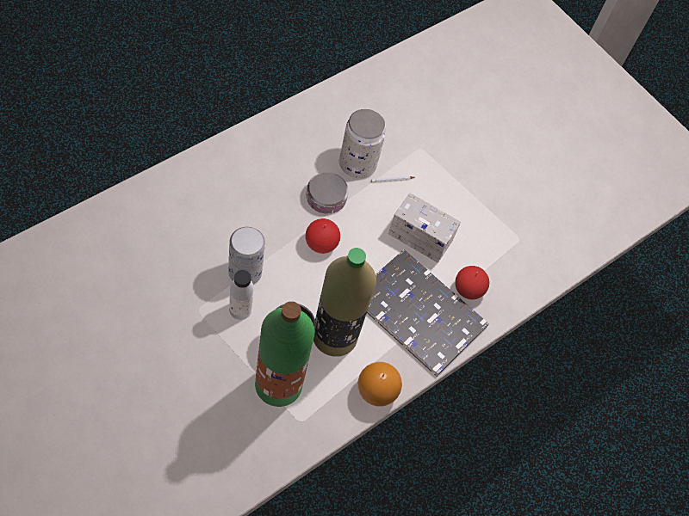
Estimate depth: the bottle at (241, 295). (in feet)

Approximately 5.6 ft.

need distance the point at (349, 65) to the bottle at (241, 295)
(in feet)

Approximately 5.4 ft.

Tell me how far it is between the box at (424, 227) and the can at (326, 193). (in feet)

Approximately 0.7 ft.

Let me know the depth of the point at (119, 248). (in feet)

Approximately 6.1 ft.

4 ft — is the point at (550, 172) closer than that to the camera?

No.

Compute the depth of the can at (326, 193) in camera coordinates. (in feet)

Approximately 6.3 ft.

